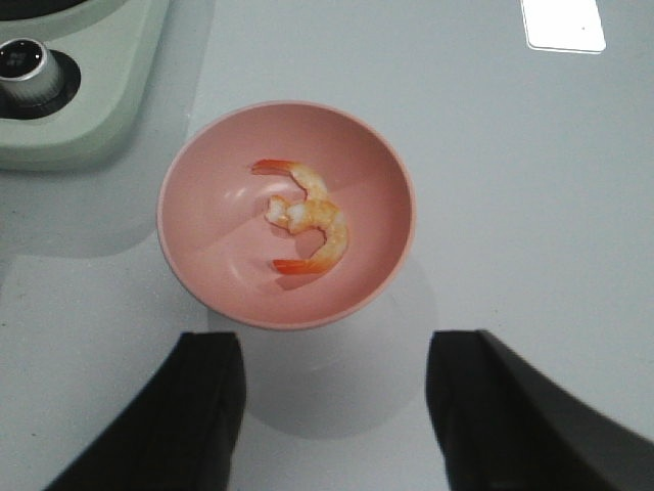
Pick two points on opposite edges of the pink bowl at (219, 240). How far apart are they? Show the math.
Physical size ≈ 13.6 cm
Edges: (200, 300), (371, 130)
Size in the image = √((371 - 200)² + (300 - 130)²) = 241 px
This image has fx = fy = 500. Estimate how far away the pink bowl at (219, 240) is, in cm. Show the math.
Distance = focal length × physical size / size in the image = 500 × 13.6 / 241 = 28.2 cm
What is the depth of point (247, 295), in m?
0.295
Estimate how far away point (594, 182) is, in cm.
35.5
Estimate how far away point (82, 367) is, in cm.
28.4
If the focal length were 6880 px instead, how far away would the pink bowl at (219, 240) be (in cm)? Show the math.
Distance = focal length × physical size / size in the image = 6880 × 13.6 / 241 = 388.2 cm
